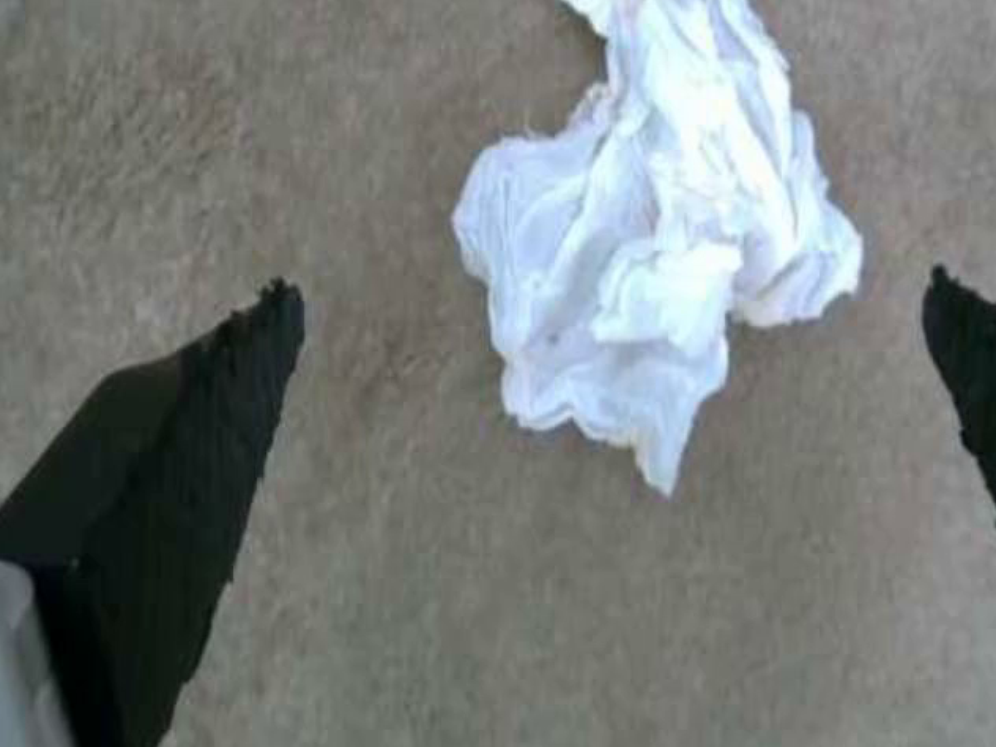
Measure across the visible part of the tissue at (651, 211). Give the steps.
Actual span ≈ 9.9 cm
Edge pixels: (492, 144), (849, 294)
Apparent span = √((849 - 492)² + (294 - 144)²) = 387 px
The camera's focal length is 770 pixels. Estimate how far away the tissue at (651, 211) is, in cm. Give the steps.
Depth = focal length · actual span / apparent span = 770 · 9.9 / 387 = 19.7 cm
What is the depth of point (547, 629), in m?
0.216
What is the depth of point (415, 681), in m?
0.218
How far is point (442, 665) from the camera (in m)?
0.218
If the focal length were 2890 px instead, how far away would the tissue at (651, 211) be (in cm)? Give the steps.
Depth = focal length · actual span / apparent span = 2890 · 9.9 / 387 = 73.9 cm
